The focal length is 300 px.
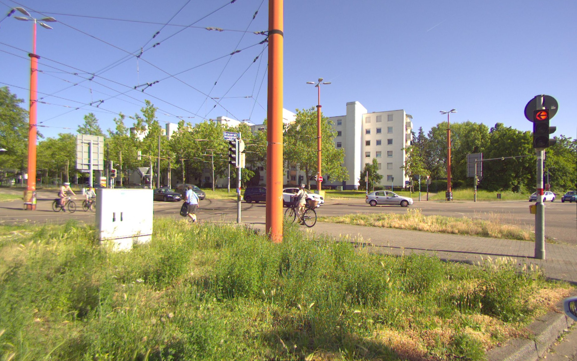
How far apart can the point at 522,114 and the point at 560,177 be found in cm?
8627

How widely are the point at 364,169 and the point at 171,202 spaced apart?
42.4m

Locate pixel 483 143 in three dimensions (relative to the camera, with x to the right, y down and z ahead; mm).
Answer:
(41729, -8231, 64014)

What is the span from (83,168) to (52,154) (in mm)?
43789

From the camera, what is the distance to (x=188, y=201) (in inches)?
488

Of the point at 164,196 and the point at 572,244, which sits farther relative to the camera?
the point at 164,196

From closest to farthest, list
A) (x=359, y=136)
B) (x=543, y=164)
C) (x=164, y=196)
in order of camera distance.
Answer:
(x=164, y=196) < (x=543, y=164) < (x=359, y=136)

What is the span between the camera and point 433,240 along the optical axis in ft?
27.1

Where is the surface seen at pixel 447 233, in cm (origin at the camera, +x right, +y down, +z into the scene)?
(507, 158, 957)

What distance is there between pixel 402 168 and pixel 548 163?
26.9 metres

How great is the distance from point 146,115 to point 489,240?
4603 centimetres

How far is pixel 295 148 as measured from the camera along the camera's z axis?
51.3m

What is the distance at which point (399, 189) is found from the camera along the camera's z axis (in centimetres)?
6056

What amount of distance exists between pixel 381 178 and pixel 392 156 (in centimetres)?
548

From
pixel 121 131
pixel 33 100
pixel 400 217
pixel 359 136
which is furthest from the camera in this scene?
pixel 359 136

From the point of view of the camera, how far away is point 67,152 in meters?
62.8

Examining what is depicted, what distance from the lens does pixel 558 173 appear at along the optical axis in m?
60.2

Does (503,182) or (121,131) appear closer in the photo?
(121,131)

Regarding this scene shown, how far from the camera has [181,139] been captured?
58.4 metres

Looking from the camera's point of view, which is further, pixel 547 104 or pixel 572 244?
pixel 572 244

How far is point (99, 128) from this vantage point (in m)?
56.5

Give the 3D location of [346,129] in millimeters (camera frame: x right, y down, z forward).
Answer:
(13566, -12267, 71230)

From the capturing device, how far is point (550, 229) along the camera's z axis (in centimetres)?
1069
